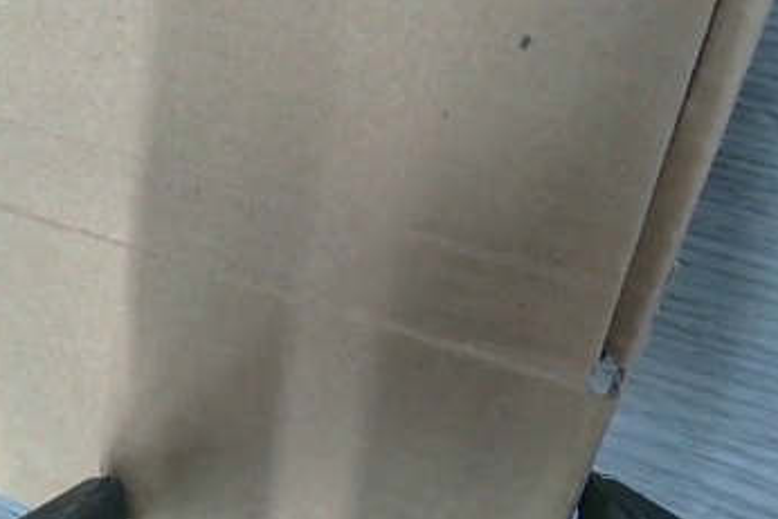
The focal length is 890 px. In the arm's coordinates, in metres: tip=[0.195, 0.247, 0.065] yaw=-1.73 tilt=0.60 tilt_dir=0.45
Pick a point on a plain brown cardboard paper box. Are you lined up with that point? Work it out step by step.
Plain brown cardboard paper box: at (246, 174)
Where the gripper would land, going straight down: (343, 491)
Offset right in the picture ≈ -0.007 m
Offset up in the picture ≈ 0.055 m
Picture right, in the arm's axes = (cos(yaw), sin(yaw)) = (cos(-1.73), sin(-1.73)) = (-0.159, -0.987)
Picture up, in the arm's axes = (-sin(yaw), cos(yaw)) = (0.987, -0.159)
Move = offset right * picture right + offset up * picture up = -0.007 * (-0.159, -0.987) + 0.055 * (0.987, -0.159) = (0.055, -0.002) m
Target = tip + move = (0.195, 0.247) + (0.055, -0.002) = (0.250, 0.245) m
Length of the move = sqrt(0.055^2 + (-0.002)^2) = 0.055 m
Lined up (within 0.02 m)? 0.055 >= 0.02, so no
